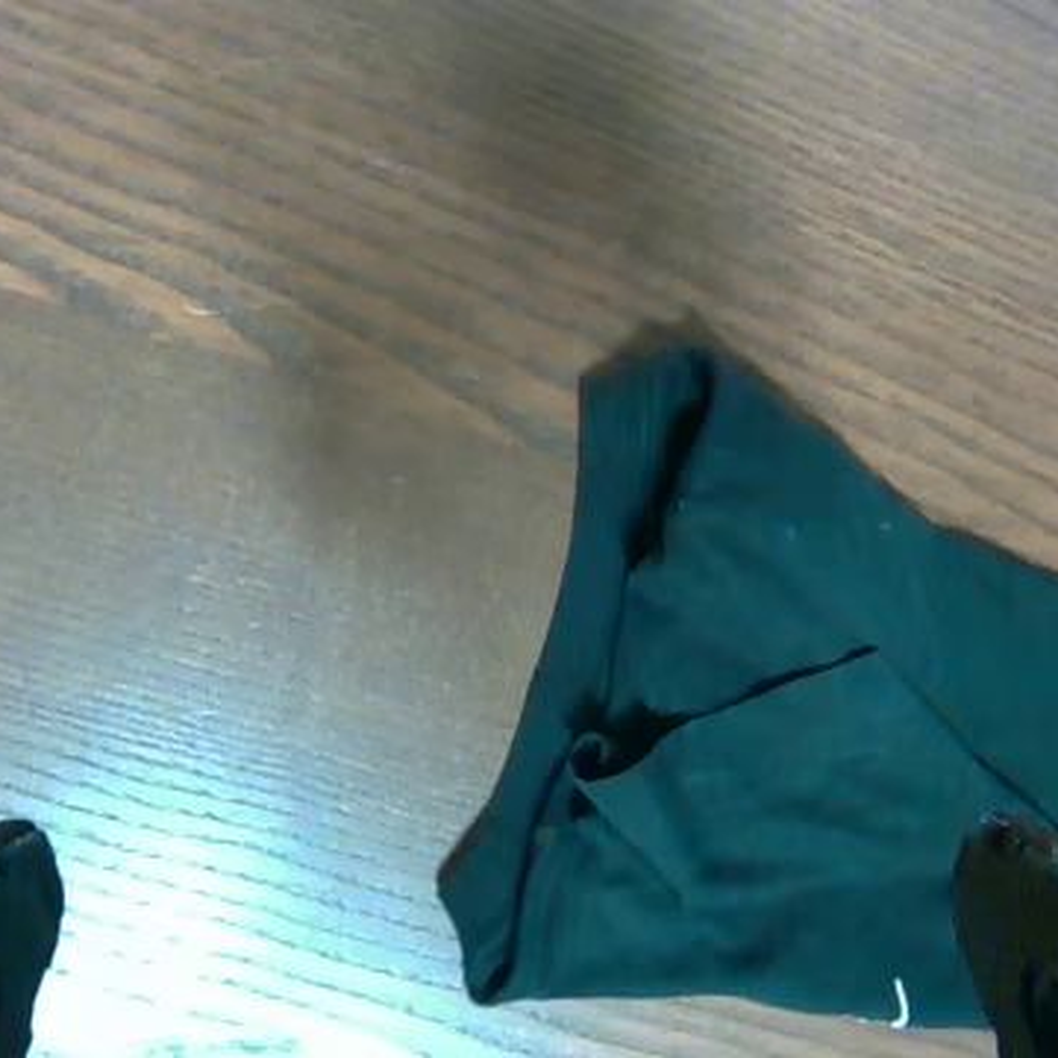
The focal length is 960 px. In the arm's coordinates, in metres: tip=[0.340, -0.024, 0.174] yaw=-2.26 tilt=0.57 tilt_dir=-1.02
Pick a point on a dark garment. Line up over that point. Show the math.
Dark garment: at (827, 686)
Going straight down, the gripper lands at: (374, 697)
Error right in the picture ~ 0.141 m
Error up in the picture ~ 0.002 m
Picture right, in the arm's axes = (cos(yaw), sin(yaw)) = (cos(-2.26), sin(-2.26)) = (-0.636, -0.772)
Picture up, in the arm's axes = (-sin(yaw), cos(yaw)) = (0.772, -0.636)
Move = error right * picture right + error up * picture up = 0.141 * (-0.636, -0.772) + 0.002 * (0.772, -0.636) = (-0.088, -0.110) m
Target = tip + move = (0.340, -0.024) + (-0.088, -0.110) = (0.252, -0.134) m
Length of the move = sqrt((-0.088)**2 + (-0.110)**2) = 0.141 m
Lined up to begin with (within 0.02 m)? 0.141 >= 0.02, so no
